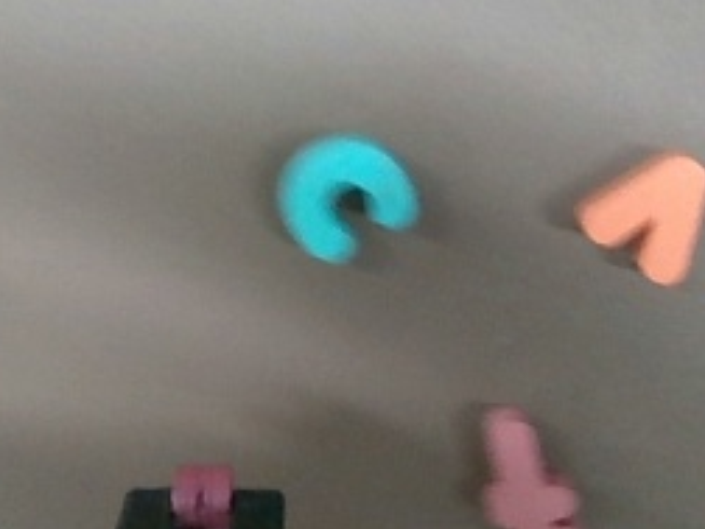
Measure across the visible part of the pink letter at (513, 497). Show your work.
Physical span ≈ 1.6 cm
Opposite edges: (487, 516), (549, 473)
Span in pixels = √((549 - 487)² + (516 - 473)²) = 75 px
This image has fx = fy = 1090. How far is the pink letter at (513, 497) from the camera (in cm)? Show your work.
Distance = focal length × physical span / span in pixels = 1090 × 1.6 / 75 = 23.3 cm
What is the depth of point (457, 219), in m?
0.222
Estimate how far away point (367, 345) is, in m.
0.228
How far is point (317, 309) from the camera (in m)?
0.227
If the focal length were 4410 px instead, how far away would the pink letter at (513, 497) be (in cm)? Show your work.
Distance = focal length × physical span / span in pixels = 4410 × 1.6 / 75 = 94.1 cm
